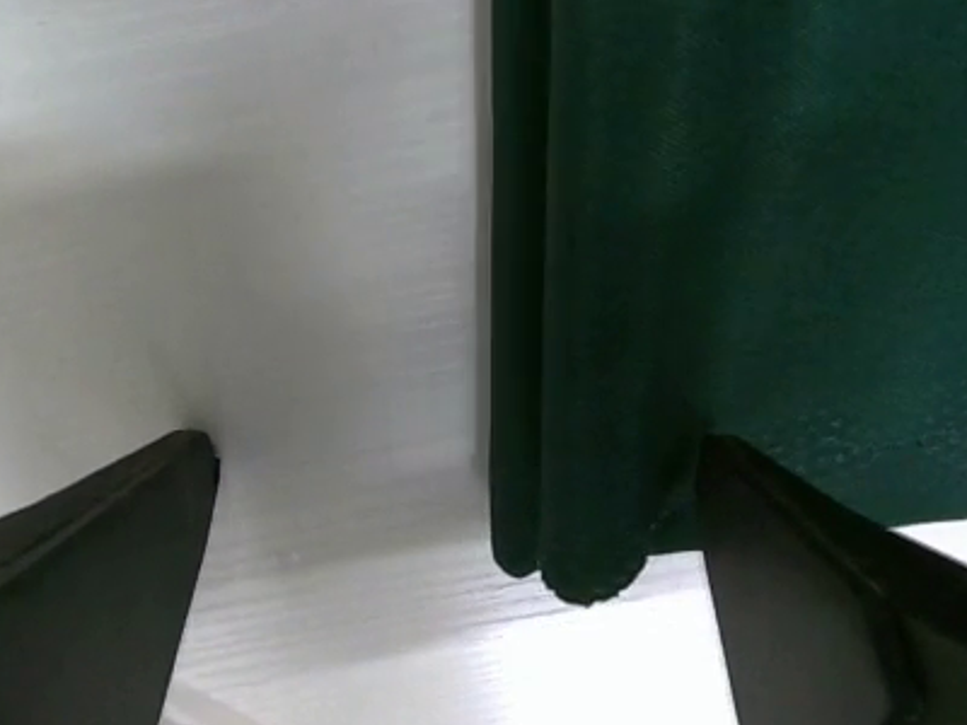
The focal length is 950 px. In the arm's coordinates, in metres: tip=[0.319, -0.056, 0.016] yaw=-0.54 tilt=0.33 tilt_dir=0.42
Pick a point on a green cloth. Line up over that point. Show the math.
Green cloth: at (886, 90)
Where the gripper would land: (443, 426)
Gap right in the picture: about 0.059 m
Gap up in the picture: about 0.055 m
Picture right, in the arm's axes = (cos(yaw), sin(yaw)) = (cos(-0.54), sin(-0.54)) = (0.858, -0.514)
Picture up, in the arm's axes = (-sin(yaw), cos(yaw)) = (0.514, 0.858)
Move = gap right * picture right + gap up * picture up = 0.059 * (0.858, -0.514) + 0.055 * (0.514, 0.858) = (0.079, 0.017) m
Goal = tip + move = (0.319, -0.056) + (0.079, 0.017) = (0.398, -0.039) m
Distance to move = sqrt(0.079^2 + 0.017^2) = 0.081 m
Already lined up (within 0.02 m)? 0.081 >= 0.02, so no
